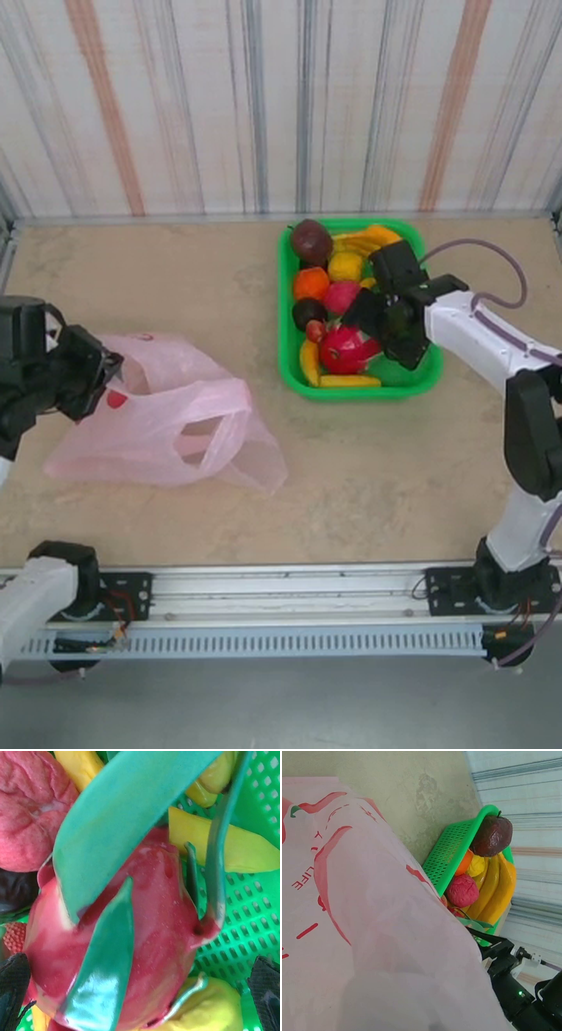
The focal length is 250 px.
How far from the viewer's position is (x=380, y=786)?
39.5 cm

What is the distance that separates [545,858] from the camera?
2.538ft

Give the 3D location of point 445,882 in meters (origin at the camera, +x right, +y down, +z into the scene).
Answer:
(0.038, -0.014, 0.414)

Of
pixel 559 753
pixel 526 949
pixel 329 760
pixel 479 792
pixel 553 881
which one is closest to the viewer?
pixel 329 760

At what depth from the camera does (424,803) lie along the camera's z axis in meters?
0.49

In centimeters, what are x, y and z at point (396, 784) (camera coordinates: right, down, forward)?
(-4.3, -18.1, 42.3)

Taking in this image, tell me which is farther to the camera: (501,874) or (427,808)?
(501,874)

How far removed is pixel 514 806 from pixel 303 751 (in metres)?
0.54

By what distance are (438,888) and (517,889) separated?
2.070ft

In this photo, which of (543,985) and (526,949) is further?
(526,949)

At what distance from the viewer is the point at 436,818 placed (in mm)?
525

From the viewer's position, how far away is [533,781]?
0.59m

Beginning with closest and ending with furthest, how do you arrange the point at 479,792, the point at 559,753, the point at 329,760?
the point at 329,760, the point at 559,753, the point at 479,792

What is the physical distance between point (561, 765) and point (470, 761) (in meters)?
0.19

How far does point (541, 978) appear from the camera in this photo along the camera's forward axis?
33.51 inches

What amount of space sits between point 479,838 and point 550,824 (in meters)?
0.29

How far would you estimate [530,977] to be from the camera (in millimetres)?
866

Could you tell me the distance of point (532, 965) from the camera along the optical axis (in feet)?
1.57

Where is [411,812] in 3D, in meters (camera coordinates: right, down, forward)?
(-0.020, -0.144, 0.462)

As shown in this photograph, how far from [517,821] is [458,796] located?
21.6 centimetres

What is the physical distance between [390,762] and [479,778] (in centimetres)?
31.6

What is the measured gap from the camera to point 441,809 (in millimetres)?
534

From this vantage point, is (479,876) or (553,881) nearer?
(479,876)
